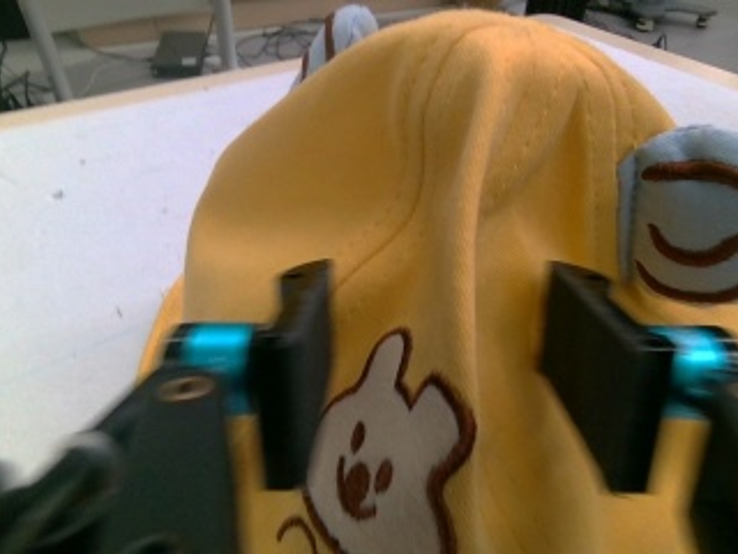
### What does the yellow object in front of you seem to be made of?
Soft woven fabric

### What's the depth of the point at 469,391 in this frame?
About 9.9 cm.

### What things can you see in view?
I can see a yellow cap with light blue ear-like pieces on a white table, my black gripper fingers, and some cables and a dark box in the background.

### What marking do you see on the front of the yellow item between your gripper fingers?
It has a pale cartoon animal face outlined in brown.

